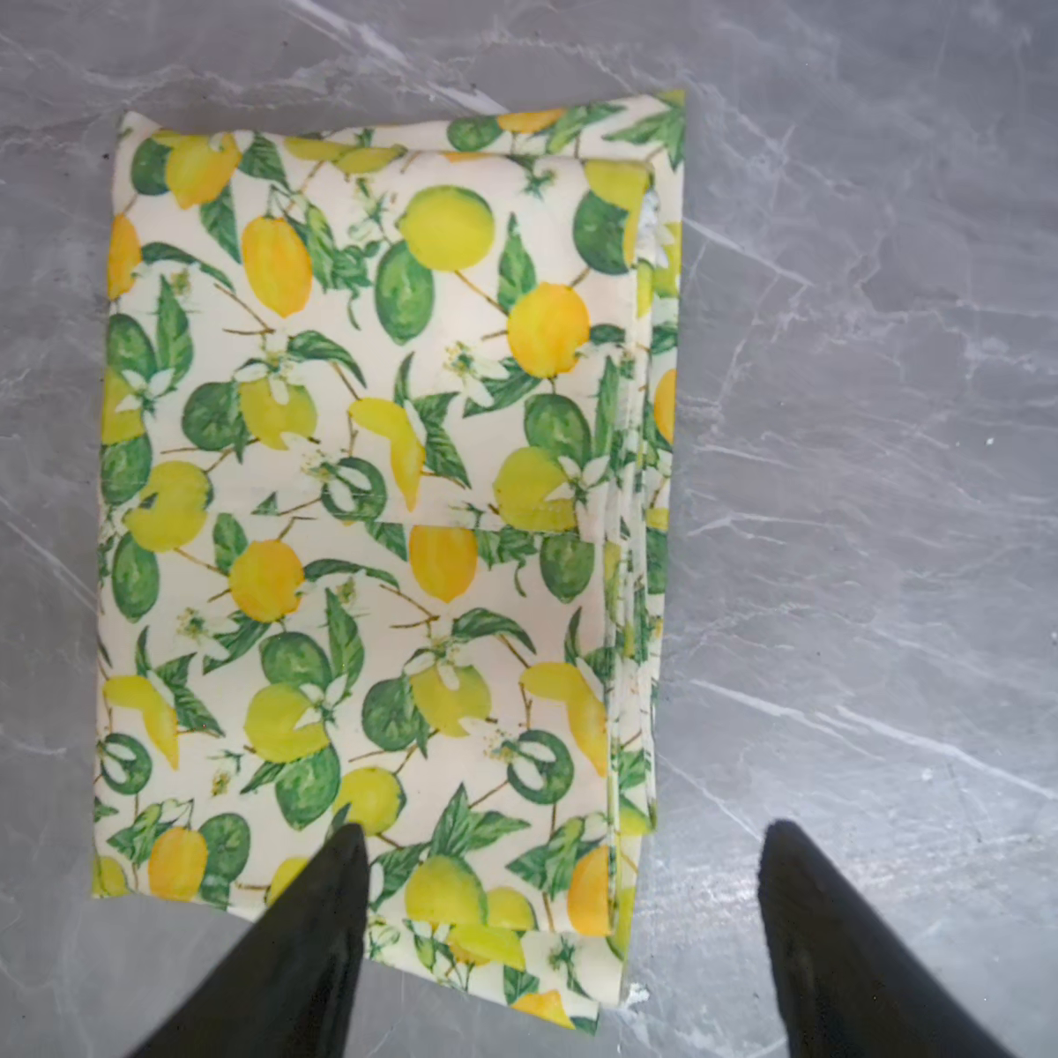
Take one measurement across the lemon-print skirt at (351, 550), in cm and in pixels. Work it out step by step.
Real size ≈ 17.3 cm
Endpoints: (100, 541), (666, 563)
Size in the image = √((666 − 100)² + (563 − 541)²) = 566 px
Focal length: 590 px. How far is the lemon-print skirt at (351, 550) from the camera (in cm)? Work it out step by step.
Depth = focal length × real size ÷ size in the image = 590 × 17.3 ÷ 566 = 18.0 cm
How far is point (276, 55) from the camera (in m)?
0.206
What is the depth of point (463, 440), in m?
0.169
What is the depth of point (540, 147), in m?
0.171
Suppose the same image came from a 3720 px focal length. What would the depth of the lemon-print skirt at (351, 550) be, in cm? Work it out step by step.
Depth = focal length × real size ÷ size in the image = 3720 × 17.3 ÷ 566 = 113.7 cm
